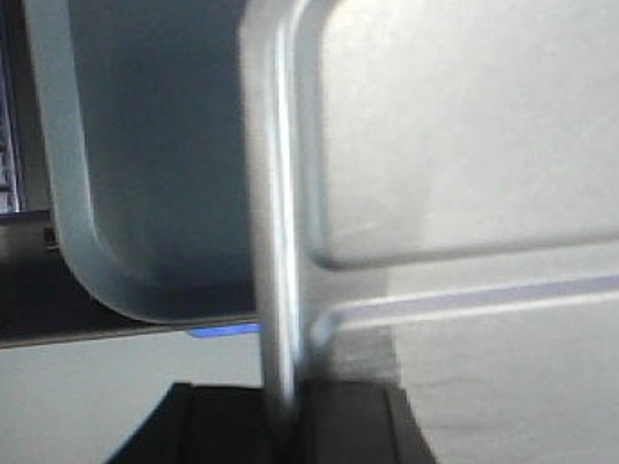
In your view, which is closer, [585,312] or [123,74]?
[585,312]

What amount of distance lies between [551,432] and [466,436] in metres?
0.014

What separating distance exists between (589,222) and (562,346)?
0.026 meters

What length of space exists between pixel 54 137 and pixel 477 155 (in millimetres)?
141

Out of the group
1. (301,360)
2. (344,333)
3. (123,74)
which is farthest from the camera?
(123,74)

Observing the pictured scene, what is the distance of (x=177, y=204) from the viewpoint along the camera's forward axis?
10.75 inches

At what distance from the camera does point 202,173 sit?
27.2 centimetres

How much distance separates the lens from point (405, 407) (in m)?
0.113

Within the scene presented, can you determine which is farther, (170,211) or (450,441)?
(170,211)

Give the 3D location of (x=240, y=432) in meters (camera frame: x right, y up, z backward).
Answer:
(-0.008, -0.024, -0.104)

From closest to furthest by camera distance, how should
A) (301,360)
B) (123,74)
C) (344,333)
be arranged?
(301,360), (344,333), (123,74)

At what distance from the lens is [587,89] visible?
0.171 meters

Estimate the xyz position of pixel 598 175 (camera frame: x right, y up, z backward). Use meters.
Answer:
(0.056, 0.011, -0.177)

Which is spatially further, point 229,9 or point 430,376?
point 229,9

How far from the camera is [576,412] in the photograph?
157mm

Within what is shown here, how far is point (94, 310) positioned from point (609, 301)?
16.1 cm

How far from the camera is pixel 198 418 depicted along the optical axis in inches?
4.14

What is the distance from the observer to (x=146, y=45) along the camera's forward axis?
270 millimetres

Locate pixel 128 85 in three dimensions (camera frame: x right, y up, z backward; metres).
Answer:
(-0.055, 0.045, -0.269)

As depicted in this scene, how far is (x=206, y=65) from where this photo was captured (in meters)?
0.271

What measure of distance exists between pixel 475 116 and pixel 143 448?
10.0 centimetres

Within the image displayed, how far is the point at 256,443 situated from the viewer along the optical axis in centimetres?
10.3

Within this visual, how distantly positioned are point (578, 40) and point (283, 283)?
3.20 inches
